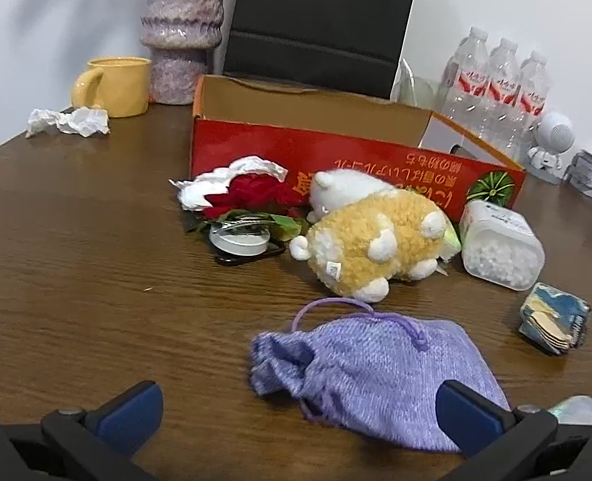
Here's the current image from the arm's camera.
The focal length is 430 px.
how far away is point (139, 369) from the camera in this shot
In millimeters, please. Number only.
197
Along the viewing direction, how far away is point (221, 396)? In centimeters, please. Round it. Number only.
19
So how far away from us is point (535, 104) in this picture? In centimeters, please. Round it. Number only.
67
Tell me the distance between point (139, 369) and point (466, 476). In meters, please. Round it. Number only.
0.17
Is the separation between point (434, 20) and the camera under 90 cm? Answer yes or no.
Yes
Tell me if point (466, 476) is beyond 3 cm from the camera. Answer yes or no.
Yes
